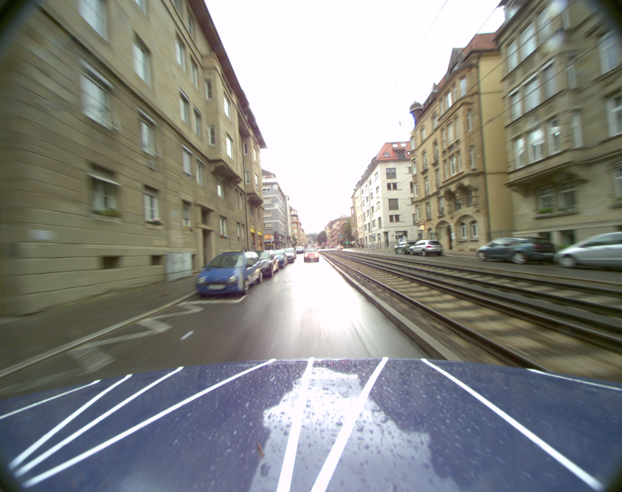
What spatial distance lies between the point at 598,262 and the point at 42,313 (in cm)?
1860

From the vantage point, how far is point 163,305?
641 cm

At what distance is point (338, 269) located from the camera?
13947mm

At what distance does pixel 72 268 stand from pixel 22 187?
2.22m

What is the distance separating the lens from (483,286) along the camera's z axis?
6905mm

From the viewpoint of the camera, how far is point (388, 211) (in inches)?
1874

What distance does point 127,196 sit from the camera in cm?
821

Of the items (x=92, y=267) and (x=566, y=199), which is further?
(x=566, y=199)

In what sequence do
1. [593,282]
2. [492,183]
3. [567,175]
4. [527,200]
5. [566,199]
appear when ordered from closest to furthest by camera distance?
[593,282]
[567,175]
[566,199]
[527,200]
[492,183]

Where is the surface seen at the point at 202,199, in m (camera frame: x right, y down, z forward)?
(-6.98, -3.08, 13.86)

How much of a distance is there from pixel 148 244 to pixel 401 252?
26884mm

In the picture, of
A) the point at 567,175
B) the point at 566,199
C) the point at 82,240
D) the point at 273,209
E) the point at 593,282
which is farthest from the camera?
the point at 273,209

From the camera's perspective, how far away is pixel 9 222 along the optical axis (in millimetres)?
5057

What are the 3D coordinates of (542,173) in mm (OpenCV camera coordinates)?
(14665, -4786, 13894)

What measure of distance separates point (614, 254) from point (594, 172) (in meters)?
7.49

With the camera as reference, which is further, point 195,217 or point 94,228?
point 195,217

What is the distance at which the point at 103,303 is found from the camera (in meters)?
6.76

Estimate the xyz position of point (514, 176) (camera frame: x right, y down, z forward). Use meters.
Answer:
(14.88, -5.25, 16.03)

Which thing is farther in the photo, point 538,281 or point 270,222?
point 270,222

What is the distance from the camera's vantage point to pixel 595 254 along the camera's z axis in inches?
351

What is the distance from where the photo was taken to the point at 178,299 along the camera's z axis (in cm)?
701

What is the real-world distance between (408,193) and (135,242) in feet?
162

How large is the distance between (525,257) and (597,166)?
6.57 m
